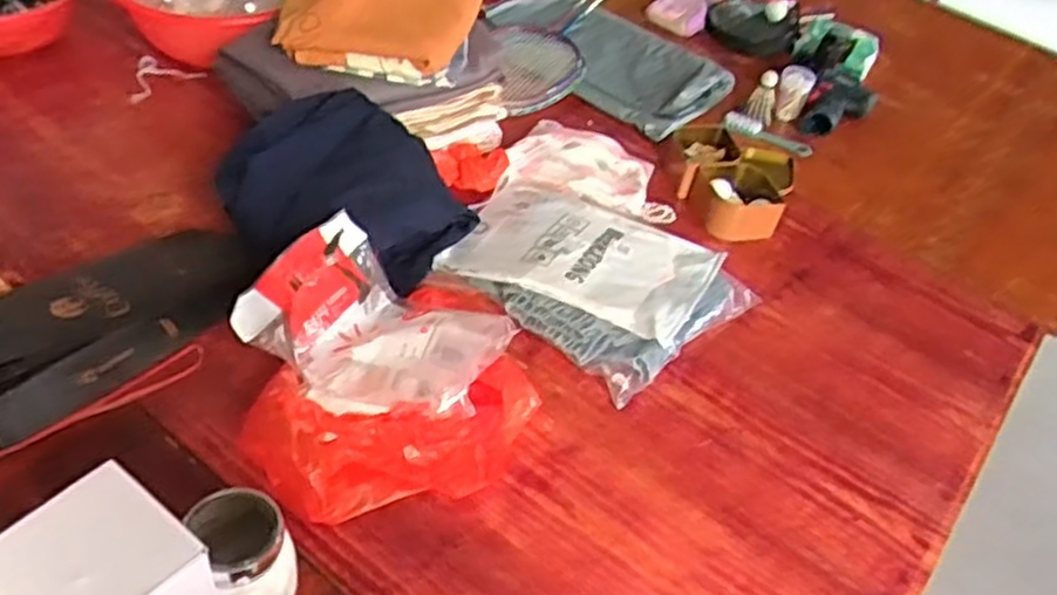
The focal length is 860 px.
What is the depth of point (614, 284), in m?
1.04
